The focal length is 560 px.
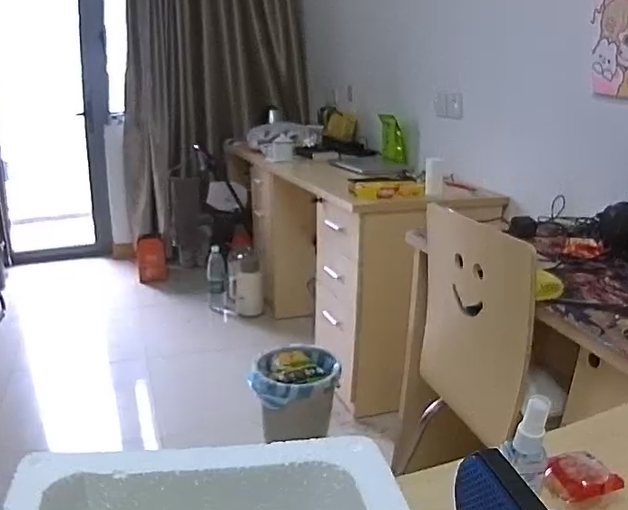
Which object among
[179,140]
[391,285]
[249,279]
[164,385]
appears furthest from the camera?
[179,140]

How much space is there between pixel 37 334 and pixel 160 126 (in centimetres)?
149.4

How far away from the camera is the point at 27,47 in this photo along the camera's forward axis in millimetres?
3028

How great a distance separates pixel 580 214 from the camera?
4.846ft

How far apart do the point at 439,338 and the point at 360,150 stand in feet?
5.353

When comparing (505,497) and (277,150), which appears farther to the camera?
(277,150)

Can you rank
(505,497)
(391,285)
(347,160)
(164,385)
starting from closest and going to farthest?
(505,497) < (391,285) < (164,385) < (347,160)

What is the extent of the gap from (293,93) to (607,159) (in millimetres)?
2442

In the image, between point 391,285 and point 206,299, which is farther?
point 206,299

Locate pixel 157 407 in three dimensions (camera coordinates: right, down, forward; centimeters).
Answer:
(-54.4, 53.7, 186.6)

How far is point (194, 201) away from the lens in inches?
122.84

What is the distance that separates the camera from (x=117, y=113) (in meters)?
3.326

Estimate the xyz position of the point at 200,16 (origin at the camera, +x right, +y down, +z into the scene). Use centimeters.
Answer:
(-65.6, -148.3, 319.0)

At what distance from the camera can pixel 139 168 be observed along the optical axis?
10.845ft

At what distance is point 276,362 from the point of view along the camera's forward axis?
166.8 cm

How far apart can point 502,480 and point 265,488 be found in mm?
180

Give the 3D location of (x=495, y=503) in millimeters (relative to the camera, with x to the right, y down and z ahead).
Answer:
(36, 45, 94)

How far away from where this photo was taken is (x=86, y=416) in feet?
5.796

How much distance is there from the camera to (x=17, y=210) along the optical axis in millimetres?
3265

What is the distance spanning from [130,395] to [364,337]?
888 mm

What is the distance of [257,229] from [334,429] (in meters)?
1.268

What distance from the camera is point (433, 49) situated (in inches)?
82.67

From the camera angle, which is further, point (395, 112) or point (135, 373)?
point (395, 112)
